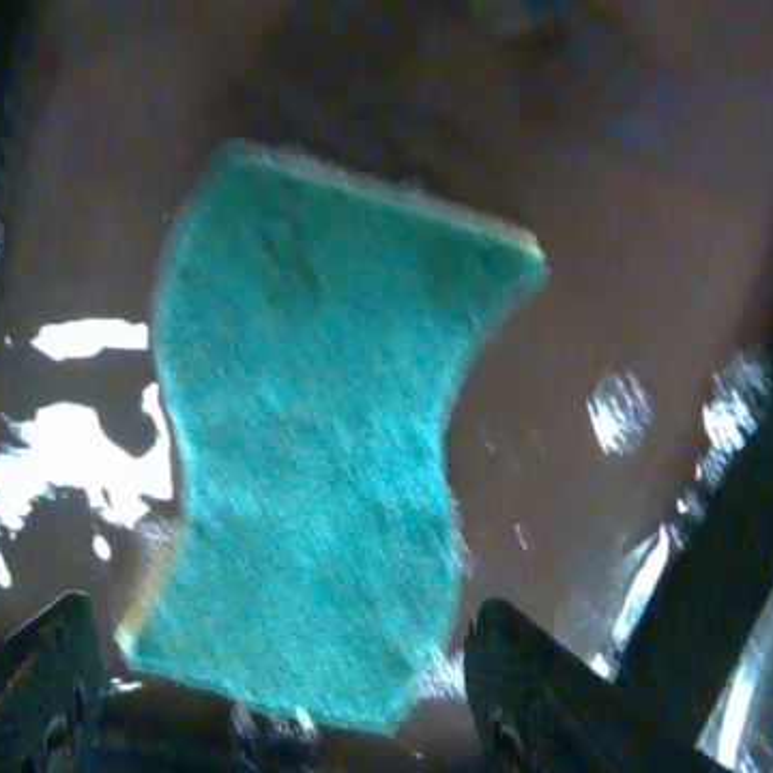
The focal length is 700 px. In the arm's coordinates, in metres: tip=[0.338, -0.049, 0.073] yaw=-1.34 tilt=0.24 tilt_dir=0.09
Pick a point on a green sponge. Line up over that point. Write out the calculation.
Green sponge: pixel (323, 430)
Spot straight below the gripper: (273, 463)
Error right in the image ≈ 0.012 m
Error up in the image ≈ 0.008 m
Image right, in the arm's axes = (cos(yaw), sin(yaw)) = (cos(-1.34), sin(-1.34)) = (0.229, -0.973)
Image up, in the arm's axes = (-sin(yaw), cos(yaw)) = (0.973, 0.229)
Move = error right × image right + error up × image up = 0.012 × (0.229, -0.973) + 0.008 × (0.973, 0.229) = (0.011, -0.010) m
New position = tip + move = (0.338, -0.049) + (0.011, -0.010) = (0.349, -0.059) m
Distance to move = √(0.011² + (-0.010)²) = 0.015 m
Lined up before the move (within 0.02 m)? 0.015 < 0.02, so yes
